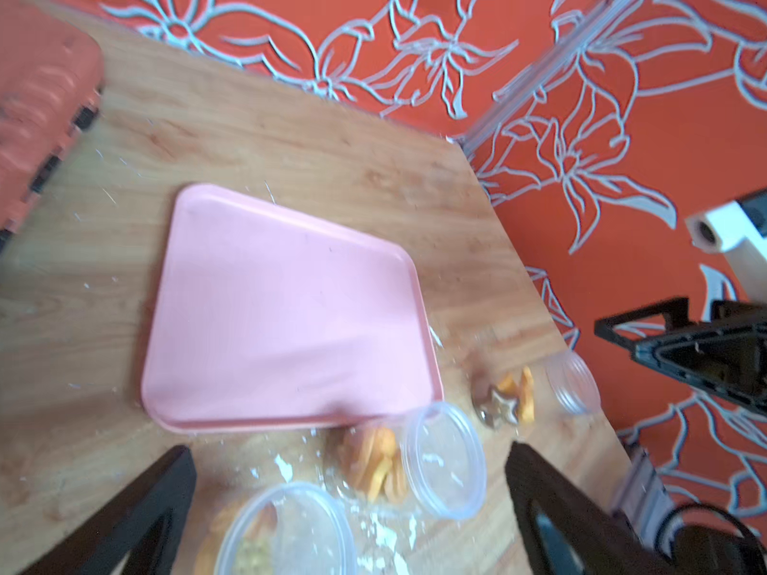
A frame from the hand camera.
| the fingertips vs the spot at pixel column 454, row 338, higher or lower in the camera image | lower |
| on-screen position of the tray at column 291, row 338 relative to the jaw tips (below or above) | above |
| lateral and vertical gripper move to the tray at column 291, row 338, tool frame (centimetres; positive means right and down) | (-5, 11) |
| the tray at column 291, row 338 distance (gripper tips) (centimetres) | 23 |
